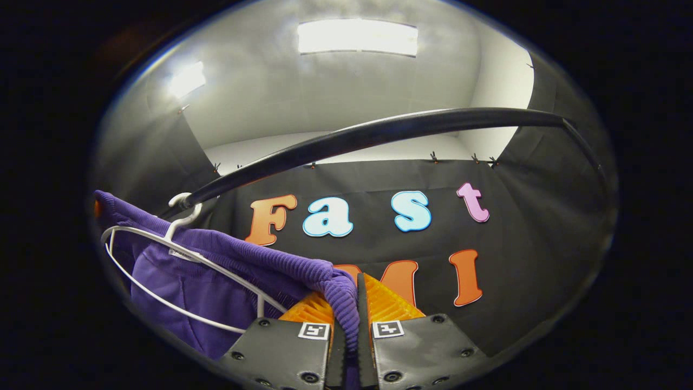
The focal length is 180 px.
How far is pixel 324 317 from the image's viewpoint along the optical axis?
7.0 cm
